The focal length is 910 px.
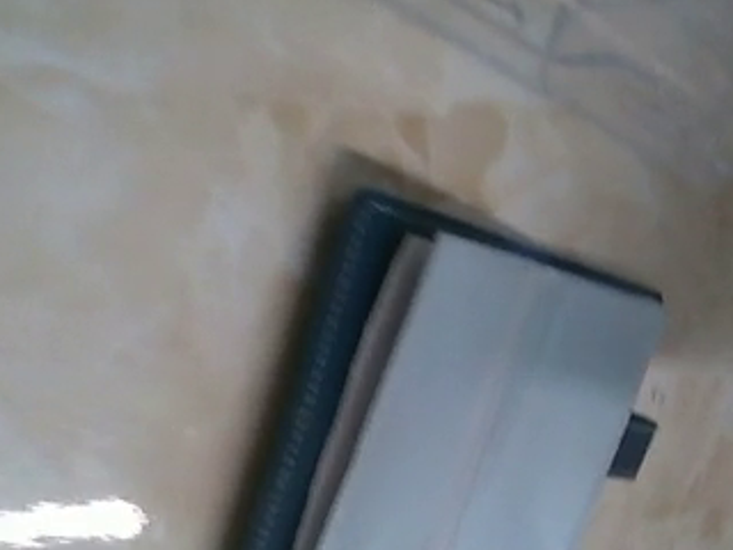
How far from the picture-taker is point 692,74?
29.1cm

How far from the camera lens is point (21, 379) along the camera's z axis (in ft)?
0.523

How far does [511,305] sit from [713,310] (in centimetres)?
14.5

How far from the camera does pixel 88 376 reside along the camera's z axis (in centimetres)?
16.9

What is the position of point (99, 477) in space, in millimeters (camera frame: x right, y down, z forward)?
(-54, 41, 176)

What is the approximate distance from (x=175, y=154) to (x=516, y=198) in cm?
10.7

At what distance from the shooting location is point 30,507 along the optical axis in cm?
16.6

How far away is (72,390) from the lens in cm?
16.7

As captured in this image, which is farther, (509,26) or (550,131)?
(550,131)

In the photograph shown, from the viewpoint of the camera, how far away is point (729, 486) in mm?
417

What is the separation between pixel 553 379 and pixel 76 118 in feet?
0.522

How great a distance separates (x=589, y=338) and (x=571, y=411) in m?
0.023

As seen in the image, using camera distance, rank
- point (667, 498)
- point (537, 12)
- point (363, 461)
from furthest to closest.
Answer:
point (667, 498) → point (537, 12) → point (363, 461)

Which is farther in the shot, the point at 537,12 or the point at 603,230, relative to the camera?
the point at 603,230

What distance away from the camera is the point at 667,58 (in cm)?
27.9

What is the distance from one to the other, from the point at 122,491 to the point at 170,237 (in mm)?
53

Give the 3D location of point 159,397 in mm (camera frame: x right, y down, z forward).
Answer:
(-42, 25, 181)

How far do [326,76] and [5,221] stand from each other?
0.073 metres

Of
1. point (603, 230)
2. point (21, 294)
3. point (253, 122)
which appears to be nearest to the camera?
point (21, 294)

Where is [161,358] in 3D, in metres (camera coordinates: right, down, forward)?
(-0.041, 0.017, 0.180)

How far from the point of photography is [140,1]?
15.9 centimetres

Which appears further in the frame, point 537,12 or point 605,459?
point 605,459

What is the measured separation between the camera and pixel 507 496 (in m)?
0.263
